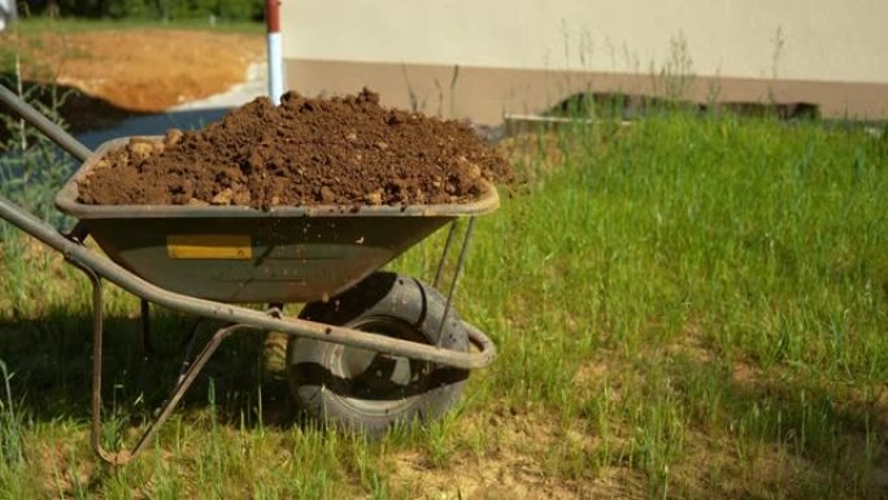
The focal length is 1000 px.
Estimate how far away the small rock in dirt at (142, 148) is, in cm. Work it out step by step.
Edges: (127, 147), (154, 147)
Physical size ≈ 8.2 cm
Size in pixels = 154 - 127 = 27 px
Depth = focal length · physical size / size in pixels = 1000 · 8.2 / 27 = 303.7 cm
